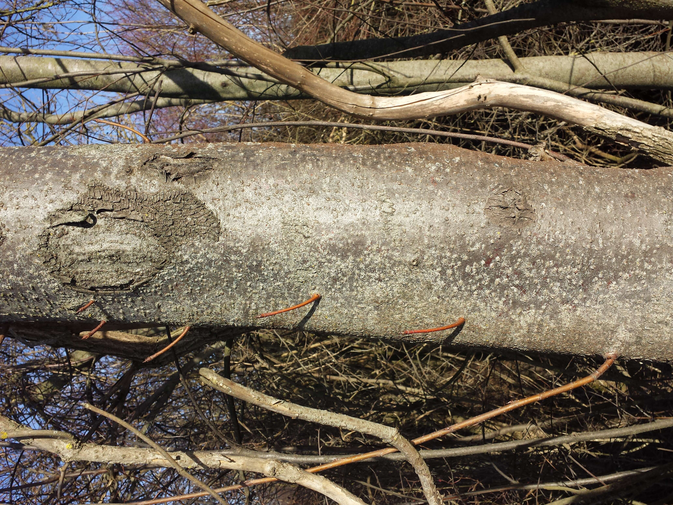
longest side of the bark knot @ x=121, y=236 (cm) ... 13
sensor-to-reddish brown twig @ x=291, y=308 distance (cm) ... 38
